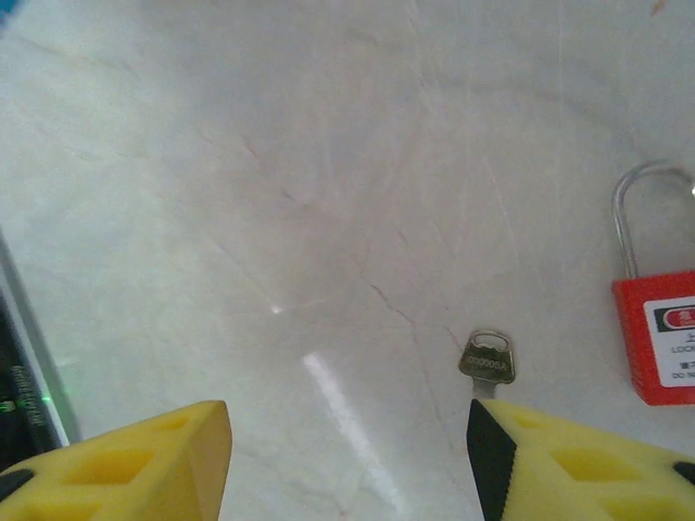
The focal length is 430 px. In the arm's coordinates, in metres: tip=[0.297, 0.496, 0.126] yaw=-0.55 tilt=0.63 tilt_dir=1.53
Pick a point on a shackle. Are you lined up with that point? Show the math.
Shackle: pixel (655, 167)
Spot straight below the gripper: (430, 354)
Offset right in the picture: about 0.092 m
Offset up in the picture: about 0.076 m
Picture right, in the arm's axes = (cos(yaw), sin(yaw)) = (cos(-0.55), sin(-0.55)) = (0.853, -0.523)
Picture up, in the arm's axes = (-sin(yaw), cos(yaw)) = (0.523, 0.853)
Move = offset right * picture right + offset up * picture up = 0.092 * (0.853, -0.523) + 0.076 * (0.523, 0.853) = (0.118, 0.017) m
New position = tip + move = (0.297, 0.496) + (0.118, 0.017) = (0.415, 0.513) m
Length of the move = sqrt(0.118^2 + 0.017^2) = 0.119 m
Lined up (within 0.02 m)? 0.119 >= 0.02, so no
